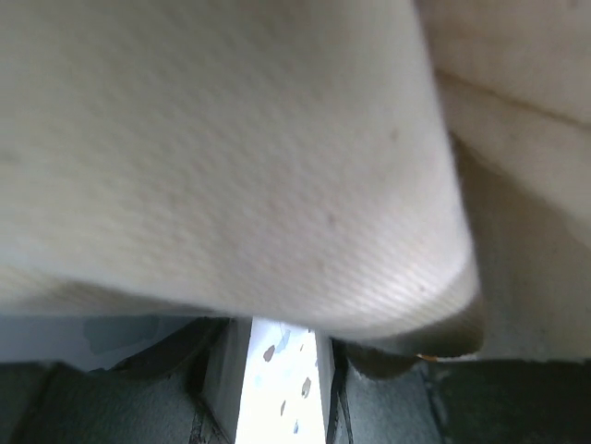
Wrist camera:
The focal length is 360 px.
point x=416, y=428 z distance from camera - 3.5cm
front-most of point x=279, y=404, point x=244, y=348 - Point x=244, y=348
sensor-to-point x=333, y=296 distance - 6.2cm
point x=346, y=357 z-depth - 7.3cm
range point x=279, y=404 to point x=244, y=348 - 10.1cm
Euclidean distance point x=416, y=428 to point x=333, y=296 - 2.8cm
